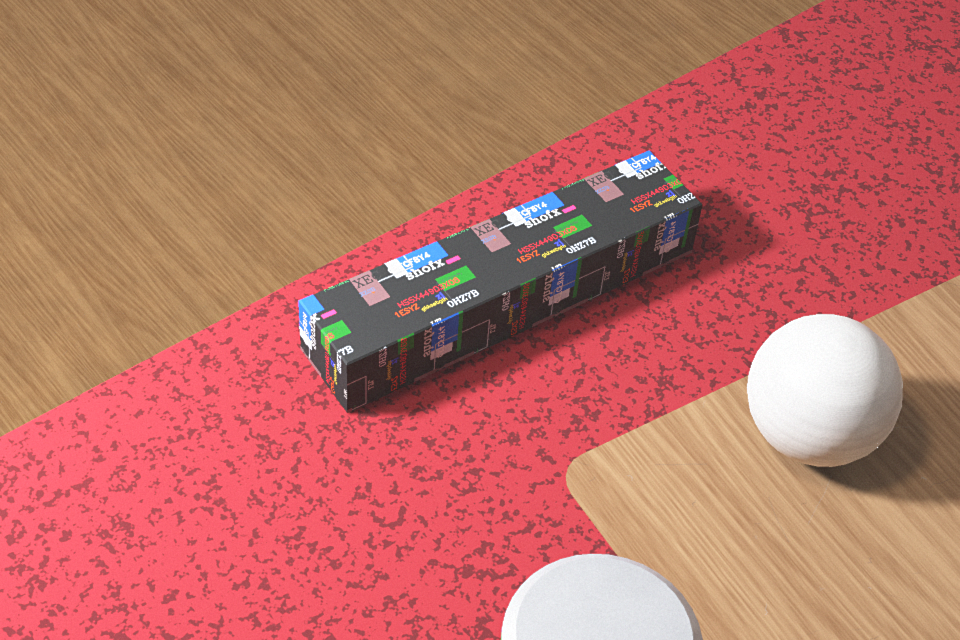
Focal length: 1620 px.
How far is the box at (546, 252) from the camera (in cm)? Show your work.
Real size ≈ 20.0 cm
Opposite edges: (310, 362), (685, 188)
Size in pixels = √((685 - 310)² + (362 - 188)²) = 413 px
Depth = focal length × real size / size in pixels = 1620 × 20.0 / 413 = 78.5 cm
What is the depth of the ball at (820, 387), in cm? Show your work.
Real size ≈ 6.5 cm
Opposite edges: (753, 361), (896, 418)
Size in pixels = √((896 - 753)² + (418 - 361)²) = 154 px
Depth = focal length × real size / size in pixels = 1620 × 6.5 / 154 = 68.4 cm
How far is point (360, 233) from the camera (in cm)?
207.0
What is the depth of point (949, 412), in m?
0.749
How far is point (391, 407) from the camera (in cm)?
73.4
